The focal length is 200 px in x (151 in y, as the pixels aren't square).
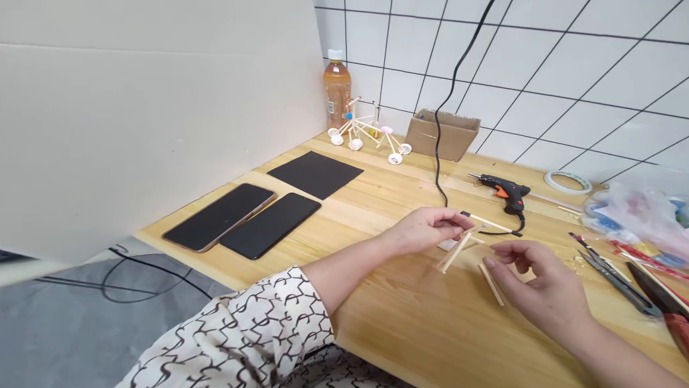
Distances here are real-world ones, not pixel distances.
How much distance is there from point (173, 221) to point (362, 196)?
312mm

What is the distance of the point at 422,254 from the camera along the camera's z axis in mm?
280

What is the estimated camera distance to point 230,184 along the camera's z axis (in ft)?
1.392

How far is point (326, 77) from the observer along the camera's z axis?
18.67 inches

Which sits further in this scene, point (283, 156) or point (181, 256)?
point (283, 156)

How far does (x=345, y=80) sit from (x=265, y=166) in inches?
11.77

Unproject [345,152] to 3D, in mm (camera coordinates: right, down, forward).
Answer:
(5, -133, 507)

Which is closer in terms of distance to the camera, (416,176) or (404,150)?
(416,176)

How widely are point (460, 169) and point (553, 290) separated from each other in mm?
373

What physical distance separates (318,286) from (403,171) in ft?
1.155

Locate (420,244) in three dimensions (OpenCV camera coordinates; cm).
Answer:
(8.4, 7.3, 20.6)

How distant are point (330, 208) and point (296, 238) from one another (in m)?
0.090

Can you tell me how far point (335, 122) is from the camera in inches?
21.88

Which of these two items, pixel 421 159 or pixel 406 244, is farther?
pixel 421 159

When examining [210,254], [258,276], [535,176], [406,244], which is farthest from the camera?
[535,176]

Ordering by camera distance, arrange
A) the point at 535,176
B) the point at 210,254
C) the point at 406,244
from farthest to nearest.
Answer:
the point at 535,176, the point at 210,254, the point at 406,244

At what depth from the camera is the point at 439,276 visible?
254mm

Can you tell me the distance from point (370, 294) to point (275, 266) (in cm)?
14.1

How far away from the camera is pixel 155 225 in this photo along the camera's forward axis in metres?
0.353

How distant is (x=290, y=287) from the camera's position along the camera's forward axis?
0.198m

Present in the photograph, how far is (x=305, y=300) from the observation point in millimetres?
191

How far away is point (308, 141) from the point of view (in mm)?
548

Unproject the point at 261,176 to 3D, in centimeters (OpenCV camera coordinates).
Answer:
(-16.6, -4.7, 44.1)
